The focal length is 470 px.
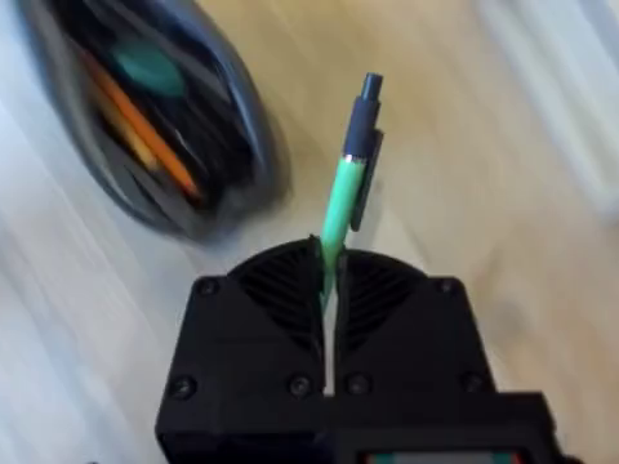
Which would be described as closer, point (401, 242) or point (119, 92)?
point (119, 92)

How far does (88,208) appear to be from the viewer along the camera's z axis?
34.1 cm

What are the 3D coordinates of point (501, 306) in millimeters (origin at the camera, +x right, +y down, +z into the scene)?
(135, 52, 329)

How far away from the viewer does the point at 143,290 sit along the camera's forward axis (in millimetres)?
334

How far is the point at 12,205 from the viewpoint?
34.2 cm

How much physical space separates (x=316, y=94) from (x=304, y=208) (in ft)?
0.28

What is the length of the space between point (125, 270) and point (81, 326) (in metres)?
0.05

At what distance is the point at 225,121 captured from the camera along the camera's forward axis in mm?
290

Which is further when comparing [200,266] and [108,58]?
[200,266]

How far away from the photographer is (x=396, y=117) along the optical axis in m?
0.34

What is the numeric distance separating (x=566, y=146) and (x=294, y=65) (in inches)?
8.03

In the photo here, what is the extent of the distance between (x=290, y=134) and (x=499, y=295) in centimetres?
18.8

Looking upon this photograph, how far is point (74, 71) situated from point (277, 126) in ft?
0.44

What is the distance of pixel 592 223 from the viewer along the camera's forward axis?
0.33m

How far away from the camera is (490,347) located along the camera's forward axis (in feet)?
1.07

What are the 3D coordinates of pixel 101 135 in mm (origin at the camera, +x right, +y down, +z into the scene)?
(-126, -58, 288)

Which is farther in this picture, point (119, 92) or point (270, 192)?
point (270, 192)

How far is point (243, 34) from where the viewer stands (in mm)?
349

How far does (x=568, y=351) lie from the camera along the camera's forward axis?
1.066ft

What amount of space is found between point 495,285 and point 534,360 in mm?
57

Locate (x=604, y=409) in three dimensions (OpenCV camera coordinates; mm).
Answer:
(203, 123, 320)
